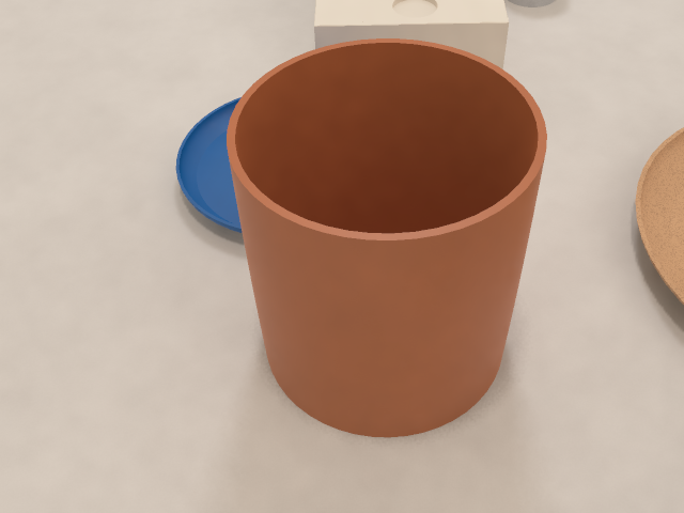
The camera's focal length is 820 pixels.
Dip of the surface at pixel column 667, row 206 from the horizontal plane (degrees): 24
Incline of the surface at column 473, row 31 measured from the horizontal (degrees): 90
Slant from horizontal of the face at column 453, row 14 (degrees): 0
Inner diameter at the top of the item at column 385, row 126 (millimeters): 129
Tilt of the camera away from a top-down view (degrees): 43
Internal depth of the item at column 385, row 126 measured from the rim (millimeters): 138
